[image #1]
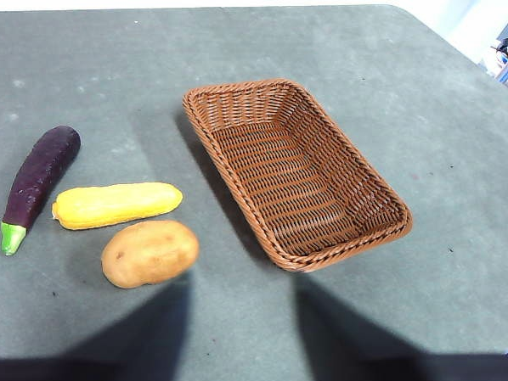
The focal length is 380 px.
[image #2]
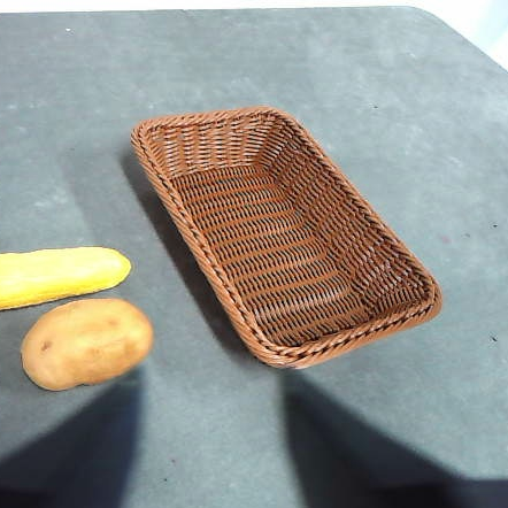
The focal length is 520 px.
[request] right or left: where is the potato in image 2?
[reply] left
